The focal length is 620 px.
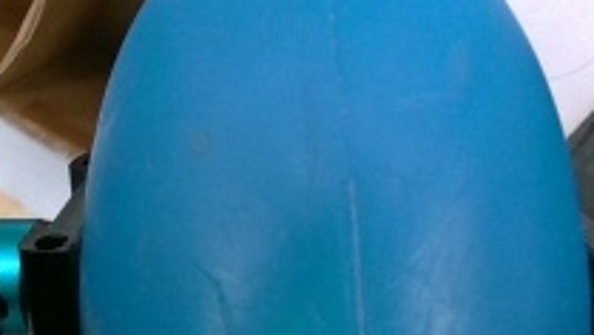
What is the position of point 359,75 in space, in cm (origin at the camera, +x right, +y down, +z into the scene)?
(0.7, -1.1, 7.2)

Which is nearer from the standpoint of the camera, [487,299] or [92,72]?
[487,299]

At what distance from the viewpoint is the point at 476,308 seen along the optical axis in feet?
0.21

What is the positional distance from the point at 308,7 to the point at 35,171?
1.263 ft

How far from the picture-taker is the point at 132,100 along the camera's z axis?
0.249 feet

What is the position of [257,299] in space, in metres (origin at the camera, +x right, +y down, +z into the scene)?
(-0.004, 0.014, 0.064)

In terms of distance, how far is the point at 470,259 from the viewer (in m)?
0.07

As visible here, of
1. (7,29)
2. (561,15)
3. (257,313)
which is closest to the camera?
(257,313)

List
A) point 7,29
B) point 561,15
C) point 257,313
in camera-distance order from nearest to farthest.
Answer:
point 257,313
point 7,29
point 561,15

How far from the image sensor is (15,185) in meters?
0.42

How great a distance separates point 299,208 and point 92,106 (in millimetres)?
256

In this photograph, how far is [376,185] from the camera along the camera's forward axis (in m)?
0.07

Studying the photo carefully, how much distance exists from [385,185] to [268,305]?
18 mm

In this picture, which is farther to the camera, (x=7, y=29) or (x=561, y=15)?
(x=561, y=15)

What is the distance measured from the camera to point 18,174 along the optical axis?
0.41 metres

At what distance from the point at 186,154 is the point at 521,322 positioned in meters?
0.04

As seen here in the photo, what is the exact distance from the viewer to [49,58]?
30.2 centimetres

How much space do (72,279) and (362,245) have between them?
41 mm

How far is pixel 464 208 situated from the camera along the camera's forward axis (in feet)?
0.23

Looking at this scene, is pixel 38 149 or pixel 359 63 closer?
pixel 359 63

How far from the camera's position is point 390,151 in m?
0.07

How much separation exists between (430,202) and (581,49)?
0.39 metres

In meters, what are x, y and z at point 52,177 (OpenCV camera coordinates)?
(-0.169, 0.007, 0.415)
